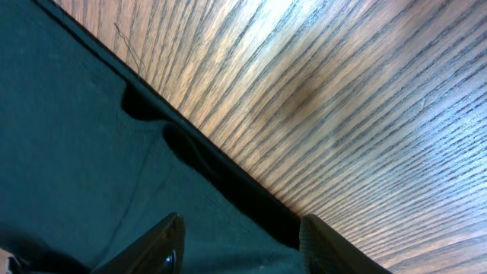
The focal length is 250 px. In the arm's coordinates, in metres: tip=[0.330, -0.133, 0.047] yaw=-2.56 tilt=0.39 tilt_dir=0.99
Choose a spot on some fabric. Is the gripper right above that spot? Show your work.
Fabric: pixel (97, 178)
Spot straight below the gripper: (276, 147)
Error right in the image ~ -0.168 m
Error up in the image ~ -0.081 m
Image right, in the arm's axes = (cos(yaw), sin(yaw)) = (cos(-2.56), sin(-2.56)) = (-0.836, -0.549)
Image up, in the arm's axes = (-sin(yaw), cos(yaw)) = (0.549, -0.836)
Move = error right * image right + error up * image up = -0.168 * (-0.836, -0.549) + (-0.081) * (0.549, -0.836) = (0.096, 0.160) m
New position = tip + move = (0.330, -0.133) + (0.096, 0.160) = (0.426, 0.027) m
Length of the move = sqrt(0.096**2 + 0.160**2) = 0.187 m
Lined up (within 0.02 m)? 0.187 >= 0.02, so no
